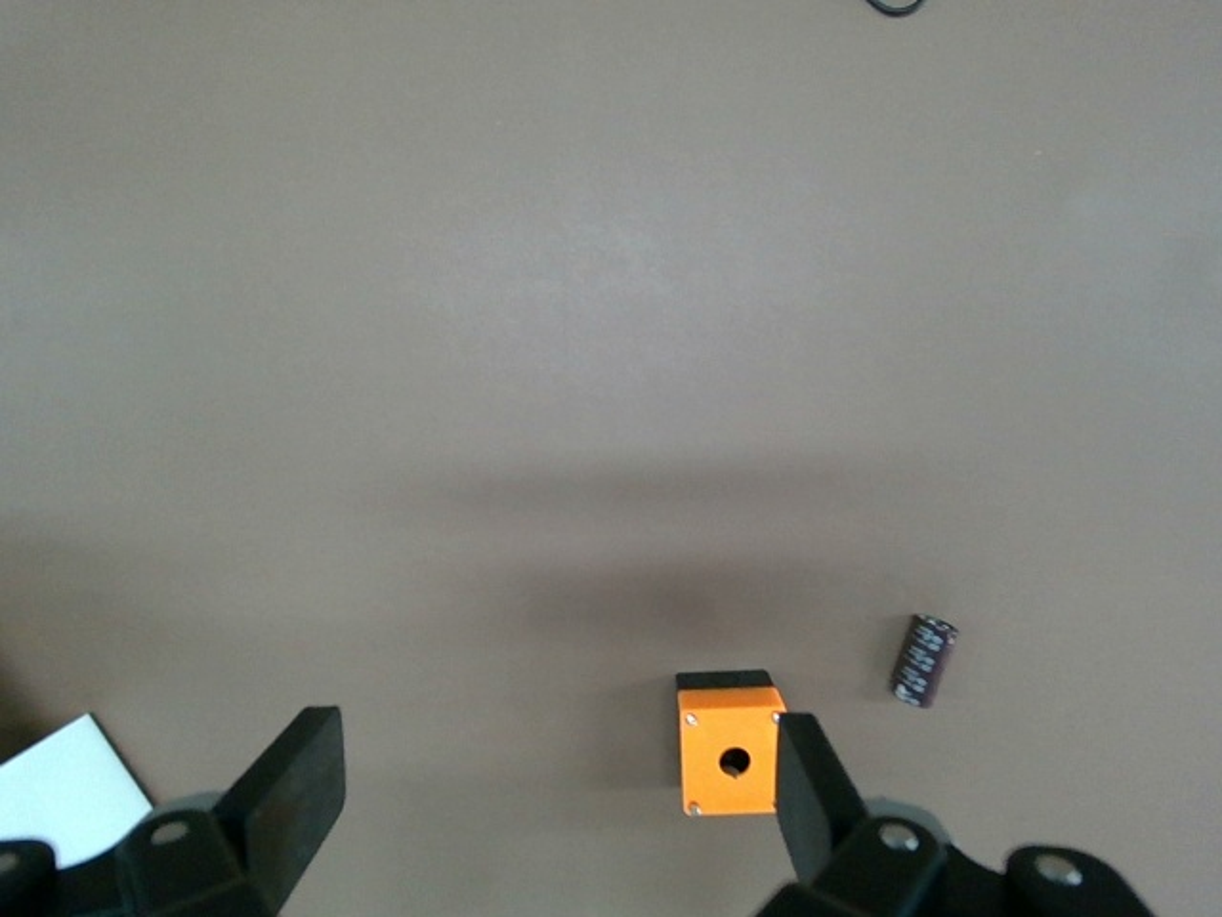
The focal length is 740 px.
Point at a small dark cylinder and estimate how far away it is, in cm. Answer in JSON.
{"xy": [927, 660], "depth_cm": 53.4}
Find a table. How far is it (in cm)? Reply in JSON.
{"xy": [556, 805], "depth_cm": 58.1}
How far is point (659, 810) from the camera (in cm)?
58.1
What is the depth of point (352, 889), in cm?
59.5
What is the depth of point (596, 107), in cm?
50.8
